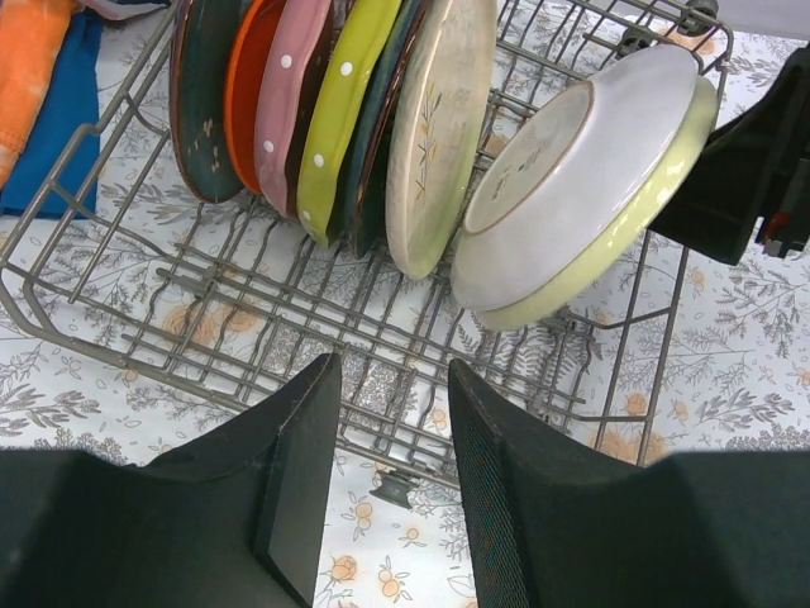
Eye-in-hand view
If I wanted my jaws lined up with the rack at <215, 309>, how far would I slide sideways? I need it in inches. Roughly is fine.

6 to the left

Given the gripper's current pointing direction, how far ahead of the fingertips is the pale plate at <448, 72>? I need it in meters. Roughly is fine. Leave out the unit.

0.23

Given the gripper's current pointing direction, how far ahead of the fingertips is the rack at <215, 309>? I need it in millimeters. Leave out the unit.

170

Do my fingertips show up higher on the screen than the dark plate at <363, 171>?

no

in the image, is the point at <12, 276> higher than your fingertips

yes

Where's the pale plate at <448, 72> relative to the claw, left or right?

right

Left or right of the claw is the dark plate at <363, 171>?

left

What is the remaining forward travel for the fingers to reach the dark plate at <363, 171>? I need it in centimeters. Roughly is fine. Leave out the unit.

14

